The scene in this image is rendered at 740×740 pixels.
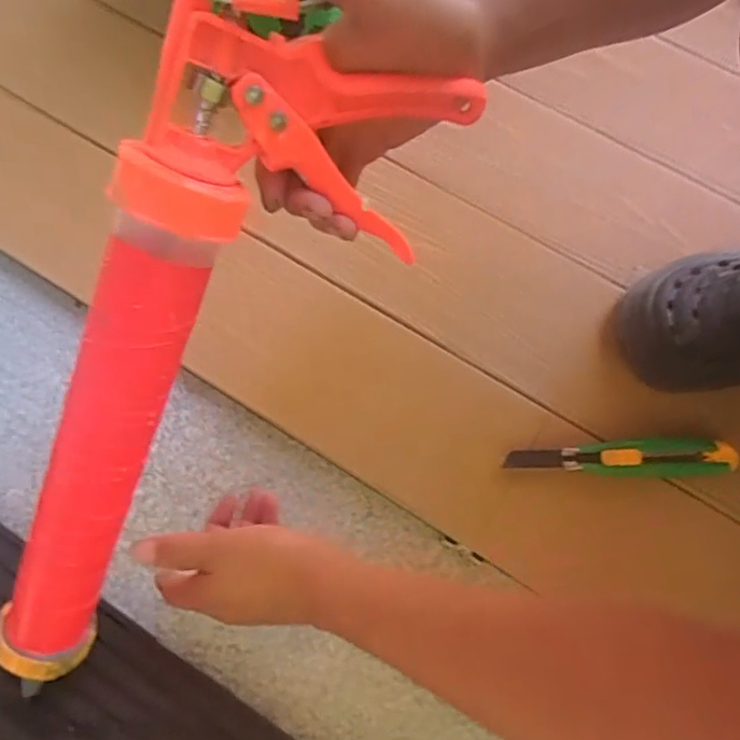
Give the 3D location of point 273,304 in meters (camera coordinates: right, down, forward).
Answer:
(-0.095, -0.064, 0.593)

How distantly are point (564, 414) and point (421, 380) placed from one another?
0.138m

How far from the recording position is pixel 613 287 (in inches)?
24.29

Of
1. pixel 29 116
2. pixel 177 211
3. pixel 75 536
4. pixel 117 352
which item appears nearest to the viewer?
pixel 177 211

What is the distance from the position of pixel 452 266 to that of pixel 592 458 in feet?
0.757

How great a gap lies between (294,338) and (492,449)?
216 millimetres

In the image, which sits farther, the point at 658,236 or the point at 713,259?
the point at 658,236

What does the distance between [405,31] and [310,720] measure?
522 mm

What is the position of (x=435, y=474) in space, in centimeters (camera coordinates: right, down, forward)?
(6.0, 9.5, 54.9)

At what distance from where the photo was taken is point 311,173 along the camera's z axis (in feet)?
1.079

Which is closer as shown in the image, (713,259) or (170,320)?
(170,320)

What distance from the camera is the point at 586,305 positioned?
0.616m

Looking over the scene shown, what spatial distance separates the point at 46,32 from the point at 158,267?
55.6 centimetres

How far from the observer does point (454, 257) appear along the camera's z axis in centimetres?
62.4

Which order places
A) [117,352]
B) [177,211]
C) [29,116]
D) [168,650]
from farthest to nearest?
[29,116]
[168,650]
[117,352]
[177,211]

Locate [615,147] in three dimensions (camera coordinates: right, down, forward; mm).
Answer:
(266, -241, 663)

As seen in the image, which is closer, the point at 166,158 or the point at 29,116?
the point at 166,158

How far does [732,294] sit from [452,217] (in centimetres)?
26.8

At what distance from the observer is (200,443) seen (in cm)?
58.5

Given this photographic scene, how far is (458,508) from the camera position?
540 millimetres

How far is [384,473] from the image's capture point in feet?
1.828

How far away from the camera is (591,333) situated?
0.602 meters

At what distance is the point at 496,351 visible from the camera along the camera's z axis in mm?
597
